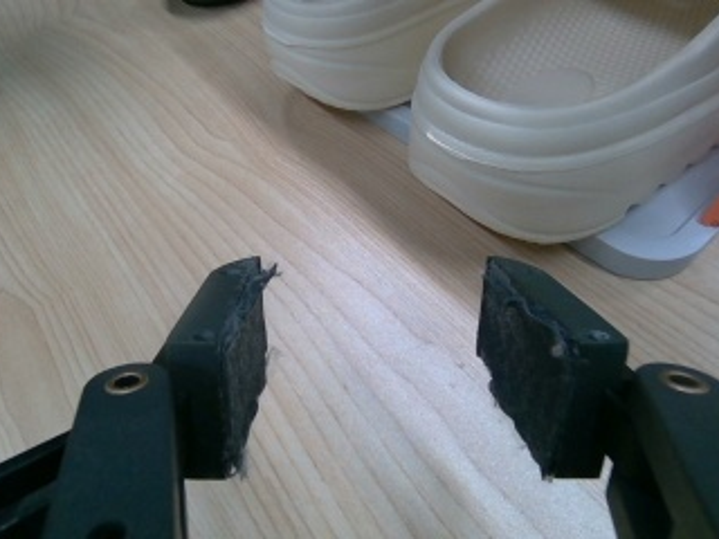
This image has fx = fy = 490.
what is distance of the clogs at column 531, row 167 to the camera 0.151 meters
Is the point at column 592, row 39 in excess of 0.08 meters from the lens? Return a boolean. true
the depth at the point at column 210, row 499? 0.156 meters
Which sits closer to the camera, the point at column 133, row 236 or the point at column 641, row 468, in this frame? the point at column 641, row 468
